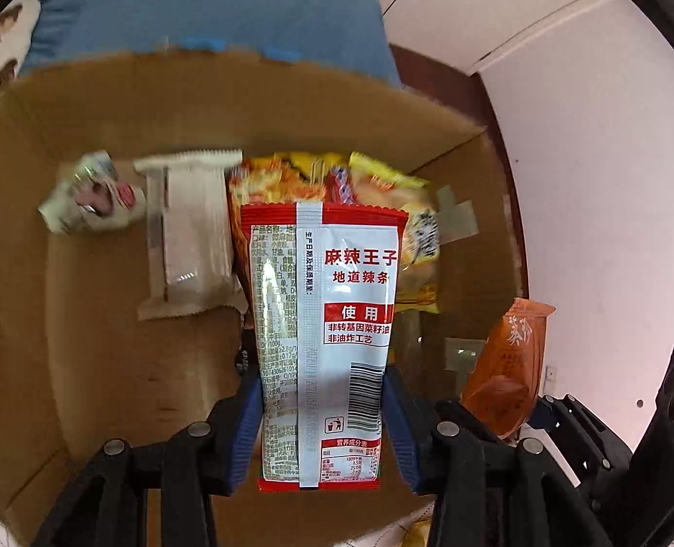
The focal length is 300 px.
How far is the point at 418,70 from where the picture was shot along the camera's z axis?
1.327 metres

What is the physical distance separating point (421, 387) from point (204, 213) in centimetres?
24.1

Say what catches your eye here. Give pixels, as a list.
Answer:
- open cardboard box (4, 265)
- small crumpled white packet (91, 193)

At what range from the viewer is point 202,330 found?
0.178 meters

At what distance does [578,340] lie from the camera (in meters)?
1.189

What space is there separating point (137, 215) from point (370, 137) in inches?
6.88

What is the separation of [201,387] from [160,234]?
0.102 meters

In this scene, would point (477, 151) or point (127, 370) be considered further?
point (477, 151)

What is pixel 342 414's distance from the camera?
0.104m

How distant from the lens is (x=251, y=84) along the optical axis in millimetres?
139

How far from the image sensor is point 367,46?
688 mm

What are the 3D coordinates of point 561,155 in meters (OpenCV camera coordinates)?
(1.186, -0.648, 1.157)

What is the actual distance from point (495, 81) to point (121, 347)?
6.858 ft

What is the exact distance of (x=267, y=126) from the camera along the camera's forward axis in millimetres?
181

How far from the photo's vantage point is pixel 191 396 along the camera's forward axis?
0.168 meters

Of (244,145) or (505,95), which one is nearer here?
(244,145)

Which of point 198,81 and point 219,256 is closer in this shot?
point 198,81

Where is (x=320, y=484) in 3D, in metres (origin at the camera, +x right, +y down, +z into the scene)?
(-0.006, 0.090, 0.104)
